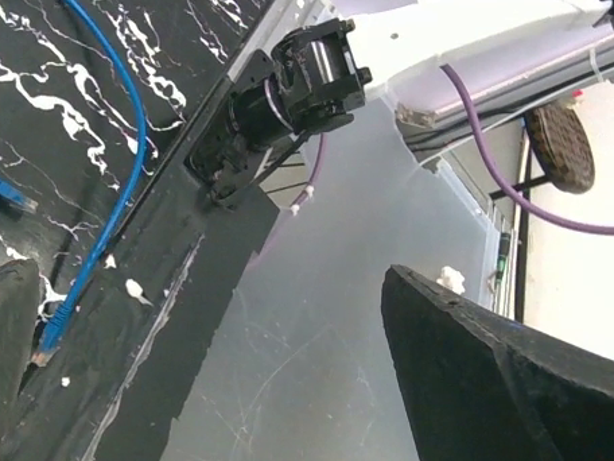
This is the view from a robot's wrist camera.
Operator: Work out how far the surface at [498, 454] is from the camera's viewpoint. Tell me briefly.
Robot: In this image, the depth of the surface at [498, 454] is roughly 9.5 centimetres.
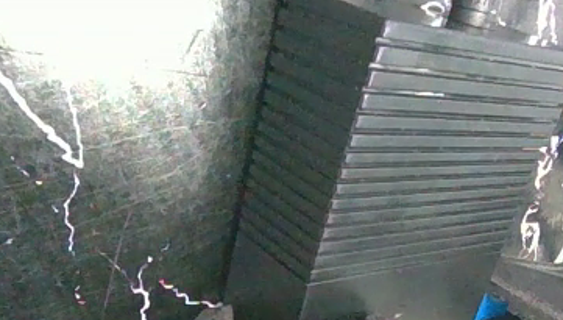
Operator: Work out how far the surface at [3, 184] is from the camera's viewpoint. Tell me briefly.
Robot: In this image, the depth of the surface at [3, 184] is roughly 11.3 centimetres.
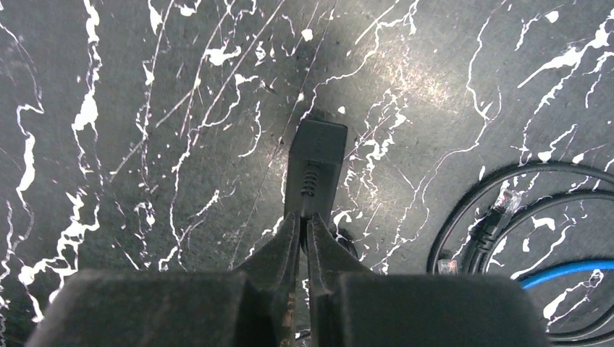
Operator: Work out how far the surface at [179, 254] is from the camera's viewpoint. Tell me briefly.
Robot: In this image, the depth of the surface at [179, 254] is roughly 24.5 centimetres.
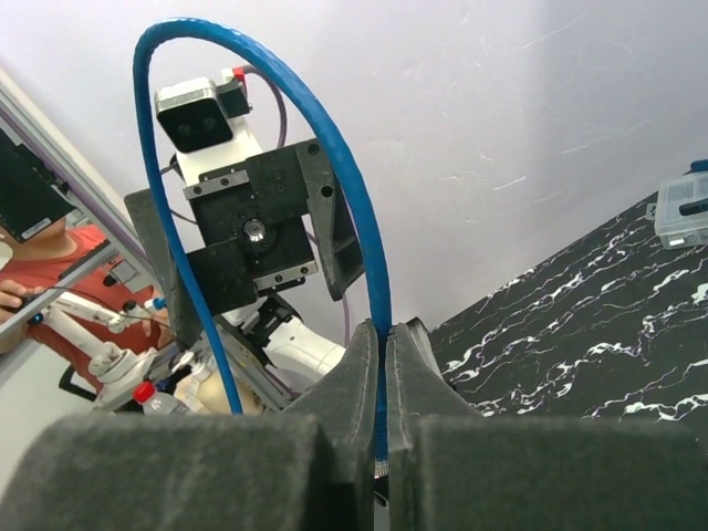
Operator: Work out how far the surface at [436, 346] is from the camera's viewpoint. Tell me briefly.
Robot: In this image, the depth of the surface at [436, 346] is roughly 81.1 centimetres.
